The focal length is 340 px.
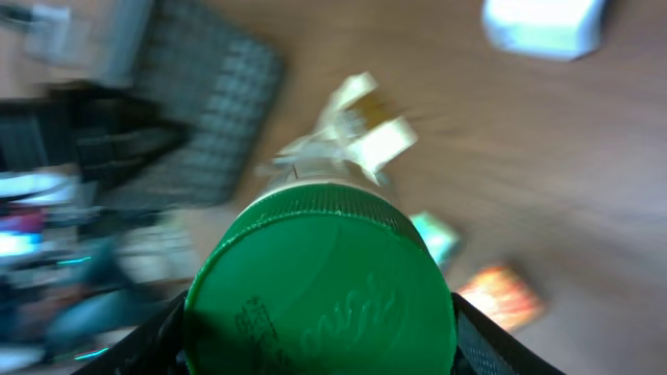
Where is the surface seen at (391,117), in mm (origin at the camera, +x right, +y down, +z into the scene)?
(83, -94, 460)

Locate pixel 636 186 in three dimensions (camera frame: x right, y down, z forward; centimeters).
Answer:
(24.7, 0.1, 27.1)

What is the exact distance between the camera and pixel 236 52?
1.848 ft

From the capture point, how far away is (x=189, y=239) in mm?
836

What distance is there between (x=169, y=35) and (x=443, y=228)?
46.0cm

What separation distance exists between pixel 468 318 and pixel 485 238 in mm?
298

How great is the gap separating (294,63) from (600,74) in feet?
1.603

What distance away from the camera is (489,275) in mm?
309

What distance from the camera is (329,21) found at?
1.965 feet

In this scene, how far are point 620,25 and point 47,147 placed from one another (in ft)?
1.627

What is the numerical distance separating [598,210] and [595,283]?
6.1 cm

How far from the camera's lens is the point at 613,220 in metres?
0.277

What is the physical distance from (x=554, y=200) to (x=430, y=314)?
296 millimetres

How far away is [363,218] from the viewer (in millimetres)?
73

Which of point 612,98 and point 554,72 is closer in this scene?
point 612,98

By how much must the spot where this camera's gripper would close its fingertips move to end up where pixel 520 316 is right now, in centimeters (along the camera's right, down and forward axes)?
(16.5, 7.8, 19.5)

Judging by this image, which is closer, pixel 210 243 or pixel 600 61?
pixel 600 61

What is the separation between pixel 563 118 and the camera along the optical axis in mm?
316

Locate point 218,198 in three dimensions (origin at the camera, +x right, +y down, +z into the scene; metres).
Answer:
(-0.232, 0.026, 0.699)

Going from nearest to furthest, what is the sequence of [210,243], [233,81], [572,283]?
[572,283]
[233,81]
[210,243]

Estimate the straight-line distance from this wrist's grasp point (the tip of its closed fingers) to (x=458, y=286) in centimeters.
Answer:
30.2

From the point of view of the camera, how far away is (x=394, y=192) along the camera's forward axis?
1.425 ft

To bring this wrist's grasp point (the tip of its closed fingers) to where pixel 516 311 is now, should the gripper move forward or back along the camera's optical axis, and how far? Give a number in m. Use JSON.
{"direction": "forward", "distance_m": 0.198}

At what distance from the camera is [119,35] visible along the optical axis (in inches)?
17.80

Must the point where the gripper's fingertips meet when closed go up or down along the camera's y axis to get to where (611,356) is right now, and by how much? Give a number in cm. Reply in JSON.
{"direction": "down", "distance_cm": 9.9}

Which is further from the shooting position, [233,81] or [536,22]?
[233,81]

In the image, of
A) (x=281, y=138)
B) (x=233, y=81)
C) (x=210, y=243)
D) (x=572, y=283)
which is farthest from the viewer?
(x=210, y=243)
